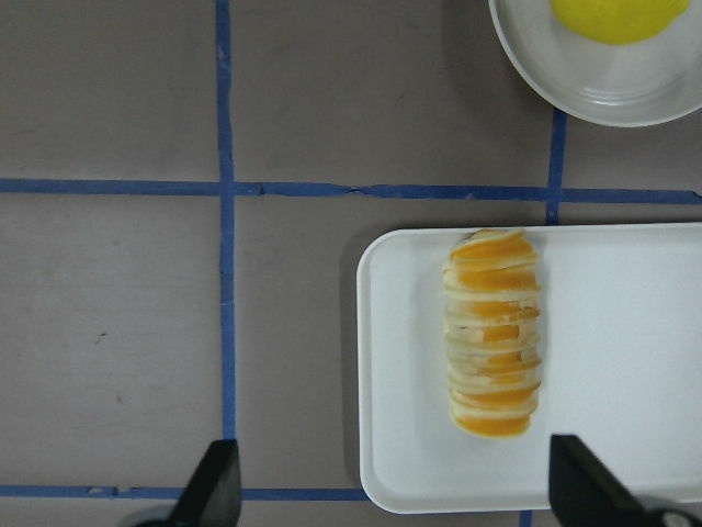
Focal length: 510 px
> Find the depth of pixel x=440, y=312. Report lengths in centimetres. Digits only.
38.1
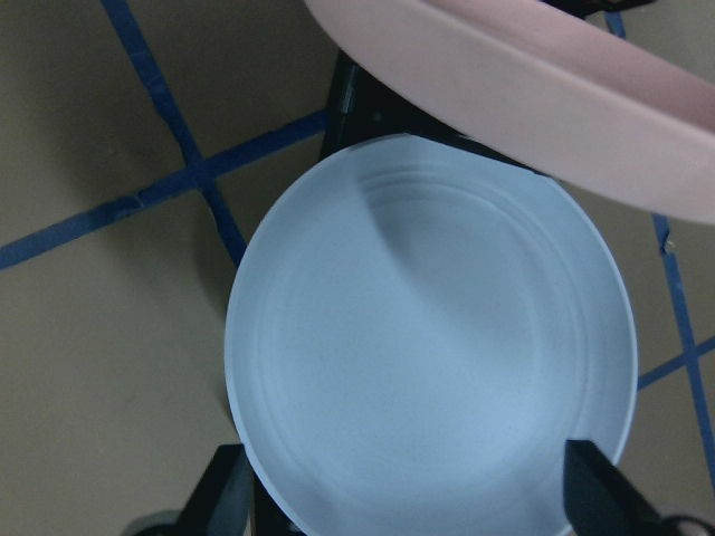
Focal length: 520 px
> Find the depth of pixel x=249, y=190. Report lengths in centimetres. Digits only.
25.5
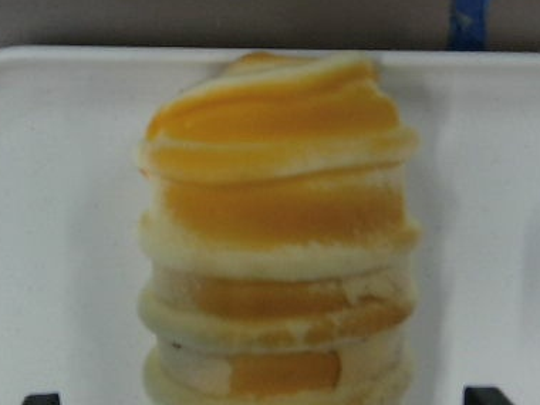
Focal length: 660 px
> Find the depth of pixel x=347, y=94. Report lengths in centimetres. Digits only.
14.4
